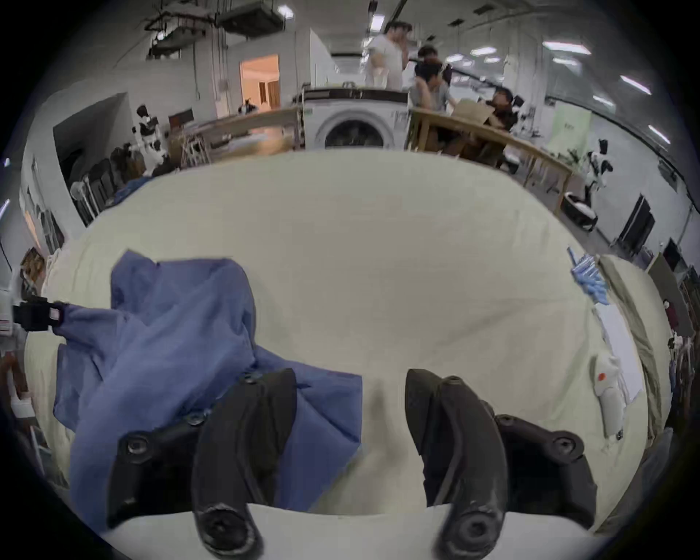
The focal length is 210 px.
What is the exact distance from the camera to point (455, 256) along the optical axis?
263 mm

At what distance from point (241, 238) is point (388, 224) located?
225 mm

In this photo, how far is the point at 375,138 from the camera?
3.400ft

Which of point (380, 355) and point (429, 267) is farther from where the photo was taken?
point (429, 267)

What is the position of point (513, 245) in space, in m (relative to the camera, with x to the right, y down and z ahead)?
(0.294, -0.063, 0.294)

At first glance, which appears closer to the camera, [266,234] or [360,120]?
[266,234]

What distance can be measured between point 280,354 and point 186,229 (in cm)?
32.6

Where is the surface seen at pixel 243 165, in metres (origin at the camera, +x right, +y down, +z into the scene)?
(-0.365, -0.393, 0.580)

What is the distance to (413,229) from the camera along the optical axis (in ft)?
0.989

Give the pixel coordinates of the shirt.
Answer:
(163, 341)

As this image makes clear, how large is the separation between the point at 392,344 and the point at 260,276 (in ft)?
0.541

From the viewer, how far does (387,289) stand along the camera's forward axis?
221 mm

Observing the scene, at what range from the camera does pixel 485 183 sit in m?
0.511

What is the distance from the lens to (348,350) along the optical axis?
0.174 metres

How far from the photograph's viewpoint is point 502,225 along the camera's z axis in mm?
336

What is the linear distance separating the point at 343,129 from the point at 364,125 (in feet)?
0.387

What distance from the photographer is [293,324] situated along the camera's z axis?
0.190m

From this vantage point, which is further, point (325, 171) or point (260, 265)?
point (325, 171)
